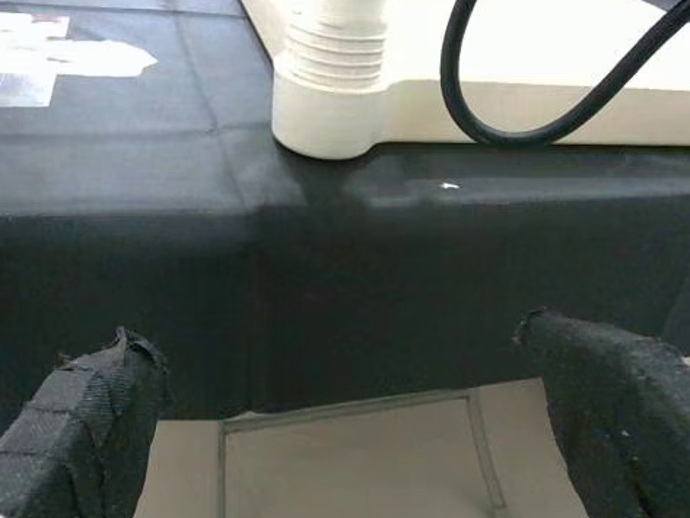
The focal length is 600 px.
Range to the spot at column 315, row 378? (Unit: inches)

Around 11.3 in

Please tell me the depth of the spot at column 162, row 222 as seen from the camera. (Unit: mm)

Around 238 mm

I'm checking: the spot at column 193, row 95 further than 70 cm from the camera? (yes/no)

No

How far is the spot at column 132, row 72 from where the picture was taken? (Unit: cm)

Around 34.4 cm

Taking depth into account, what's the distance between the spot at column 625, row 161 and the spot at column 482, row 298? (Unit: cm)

Around 12.8 cm

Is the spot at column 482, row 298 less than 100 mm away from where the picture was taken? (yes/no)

No

